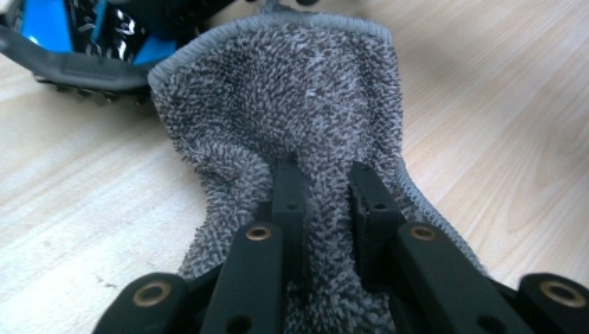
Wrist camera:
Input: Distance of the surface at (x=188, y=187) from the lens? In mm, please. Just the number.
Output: 131
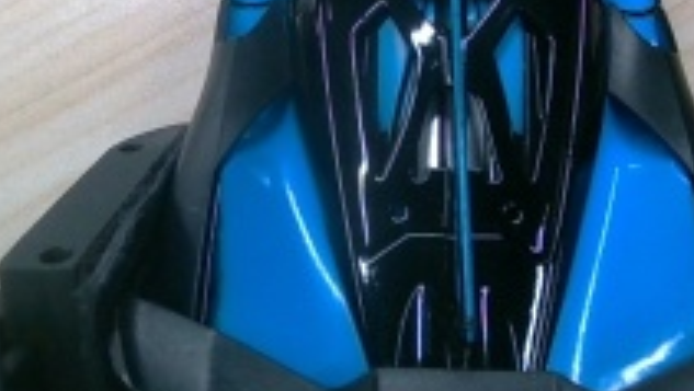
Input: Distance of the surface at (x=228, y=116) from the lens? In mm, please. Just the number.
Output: 76
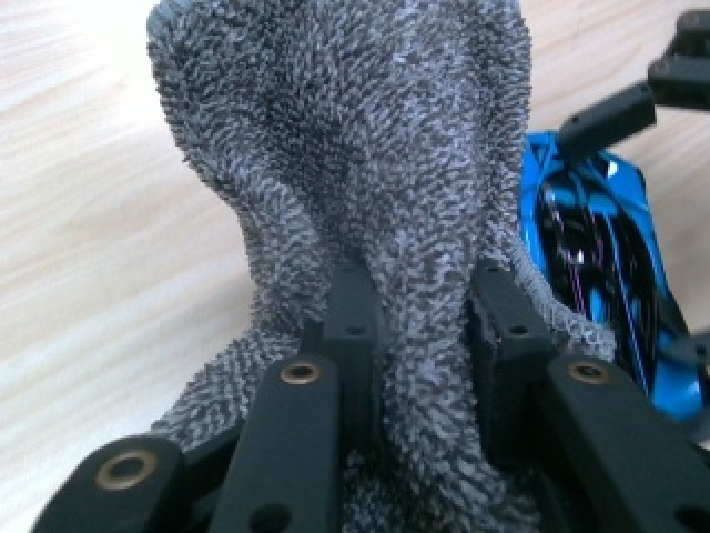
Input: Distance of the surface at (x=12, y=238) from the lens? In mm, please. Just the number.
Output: 190
